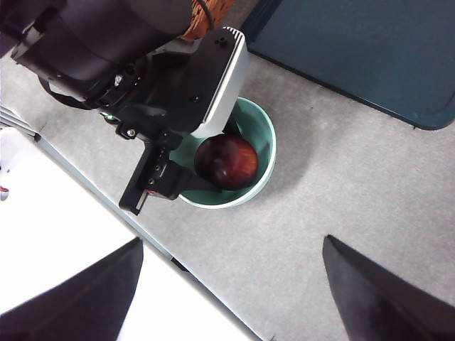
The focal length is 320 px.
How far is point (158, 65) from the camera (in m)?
0.214
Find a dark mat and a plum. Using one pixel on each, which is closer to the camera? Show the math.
Dark mat: pixel (355, 50), depth ~ 35.7 cm
Plum: pixel (228, 161), depth ~ 31.1 cm
Depths: 31.1 < 35.7
Closer to the camera: plum
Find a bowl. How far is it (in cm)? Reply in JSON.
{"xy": [264, 134], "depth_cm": 33.4}
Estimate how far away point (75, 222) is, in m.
0.422
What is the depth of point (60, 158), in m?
0.472
